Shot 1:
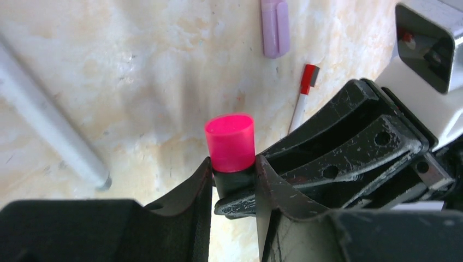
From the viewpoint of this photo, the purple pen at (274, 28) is 19.7 centimeters away.
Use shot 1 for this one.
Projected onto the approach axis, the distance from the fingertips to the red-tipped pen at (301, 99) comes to 12.4 centimeters.
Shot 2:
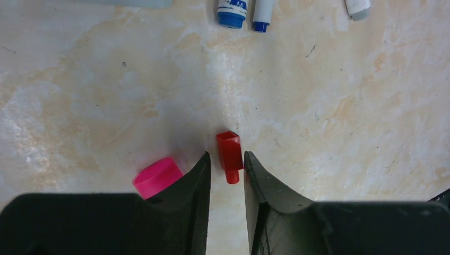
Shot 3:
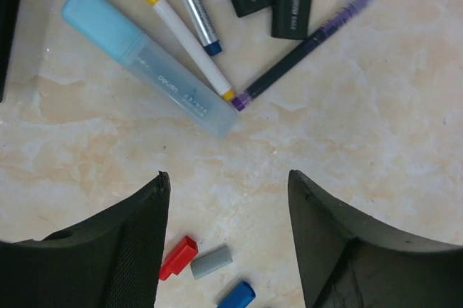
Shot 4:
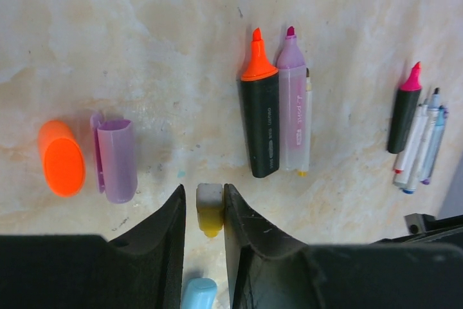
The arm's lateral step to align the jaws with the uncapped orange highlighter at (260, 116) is 3.5 centimeters to the right.
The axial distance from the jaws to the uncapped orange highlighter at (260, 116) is 5.4 centimeters.
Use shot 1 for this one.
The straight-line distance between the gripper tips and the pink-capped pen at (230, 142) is 2.7 centimeters.
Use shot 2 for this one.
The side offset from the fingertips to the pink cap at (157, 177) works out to 4.1 centimeters to the left.
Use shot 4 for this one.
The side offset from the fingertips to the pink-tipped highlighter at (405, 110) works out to 21.1 centimeters to the right.
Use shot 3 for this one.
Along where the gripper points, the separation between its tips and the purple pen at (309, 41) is 9.6 centimeters.
